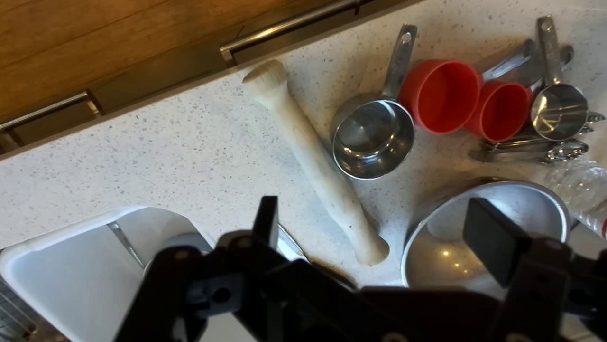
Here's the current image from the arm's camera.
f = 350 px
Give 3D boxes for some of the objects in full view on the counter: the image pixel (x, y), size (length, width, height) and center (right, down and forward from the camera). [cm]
red measuring cup: [441, 96]; [8.0, 7.0, 4.9]; [13.6, -7.9, 35.8] cm
red measuring cup: [502, 109]; [6.4, 5.9, 4.6]; [20.3, -6.6, 37.1] cm

